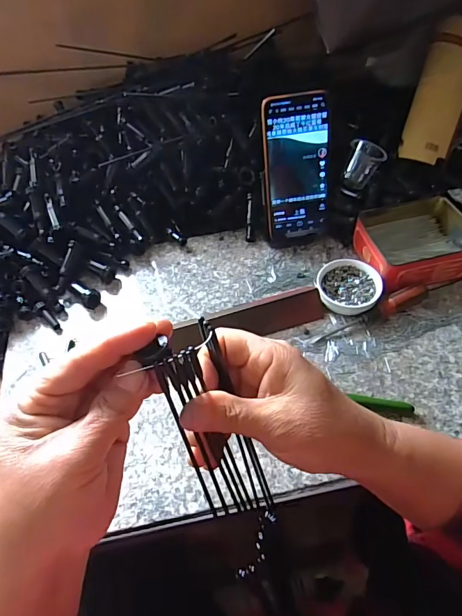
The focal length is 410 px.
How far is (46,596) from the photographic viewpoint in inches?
7.82

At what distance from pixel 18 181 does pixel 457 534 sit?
1.991 feet

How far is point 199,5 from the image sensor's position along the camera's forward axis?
23.70 inches

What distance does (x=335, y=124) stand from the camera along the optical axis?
2.180 ft

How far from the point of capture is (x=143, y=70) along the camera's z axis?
2.049ft

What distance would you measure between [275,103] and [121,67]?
309 mm

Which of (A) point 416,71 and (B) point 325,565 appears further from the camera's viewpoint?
(B) point 325,565

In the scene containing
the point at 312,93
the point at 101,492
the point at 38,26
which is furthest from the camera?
the point at 38,26

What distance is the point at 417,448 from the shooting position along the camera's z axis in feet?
0.813

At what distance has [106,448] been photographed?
0.203 m

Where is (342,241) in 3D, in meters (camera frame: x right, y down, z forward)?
(0.150, -0.089, 0.560)

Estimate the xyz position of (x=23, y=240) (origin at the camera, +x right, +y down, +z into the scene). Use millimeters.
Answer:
(-269, -87, 537)

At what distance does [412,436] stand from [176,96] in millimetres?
527

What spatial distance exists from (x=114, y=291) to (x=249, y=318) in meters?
0.186

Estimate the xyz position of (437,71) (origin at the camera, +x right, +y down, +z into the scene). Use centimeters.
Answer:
(31.6, -36.1, 64.1)

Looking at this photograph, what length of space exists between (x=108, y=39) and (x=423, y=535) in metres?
0.714

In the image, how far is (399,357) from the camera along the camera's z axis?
1.476ft

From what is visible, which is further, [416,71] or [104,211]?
[416,71]

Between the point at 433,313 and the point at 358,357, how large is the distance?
0.109 meters

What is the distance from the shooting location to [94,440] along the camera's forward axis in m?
0.198

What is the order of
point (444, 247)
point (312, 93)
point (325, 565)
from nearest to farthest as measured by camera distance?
point (312, 93) < point (444, 247) < point (325, 565)

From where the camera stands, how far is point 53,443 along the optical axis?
19.4cm

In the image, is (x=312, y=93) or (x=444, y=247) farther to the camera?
(x=444, y=247)
